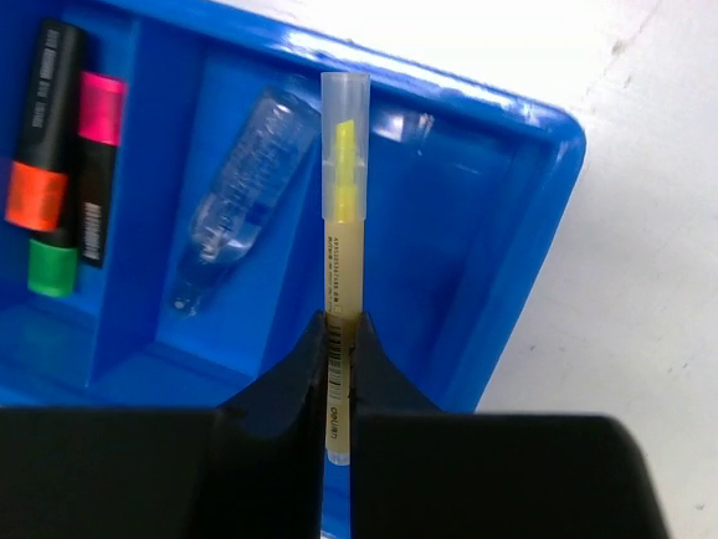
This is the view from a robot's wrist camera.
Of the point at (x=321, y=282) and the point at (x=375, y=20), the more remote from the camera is the point at (x=321, y=282).
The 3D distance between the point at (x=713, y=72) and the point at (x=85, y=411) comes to 26.7 centimeters.
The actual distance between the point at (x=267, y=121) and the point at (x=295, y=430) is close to 19.3 centimeters.
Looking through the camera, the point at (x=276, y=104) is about 22.8 centimeters away.
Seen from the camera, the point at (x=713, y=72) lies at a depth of 21.0 centimeters.
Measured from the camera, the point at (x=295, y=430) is 6.4 centimeters away.
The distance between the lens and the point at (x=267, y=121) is 23.1 centimeters.
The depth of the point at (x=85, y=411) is 3.4 centimeters.
